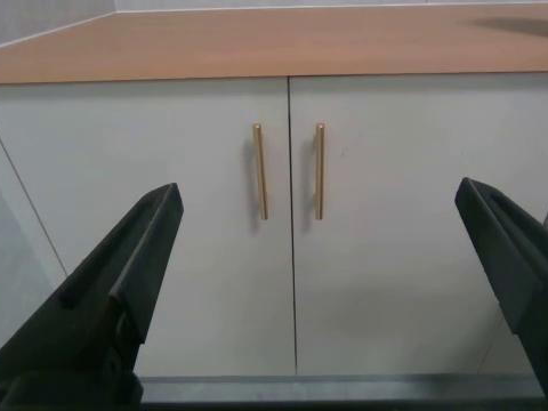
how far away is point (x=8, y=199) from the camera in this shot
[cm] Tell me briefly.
Point (x=8, y=199) has a depth from the camera of 58.3 centimeters.

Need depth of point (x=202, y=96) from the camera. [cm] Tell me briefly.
From the viewpoint of this photo, point (x=202, y=96) is 47.5 centimeters away.

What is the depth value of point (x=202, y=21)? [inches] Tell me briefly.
Point (x=202, y=21) appears at a camera distance of 30.8 inches.

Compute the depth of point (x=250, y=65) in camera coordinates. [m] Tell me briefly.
Along the camera's viewing axis, point (x=250, y=65) is 0.448 meters out.

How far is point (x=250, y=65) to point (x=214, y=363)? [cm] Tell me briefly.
In the real scene, point (x=250, y=65) and point (x=214, y=363) are separated by 64.4 centimeters, point to point.

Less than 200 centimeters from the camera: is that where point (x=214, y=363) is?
Yep

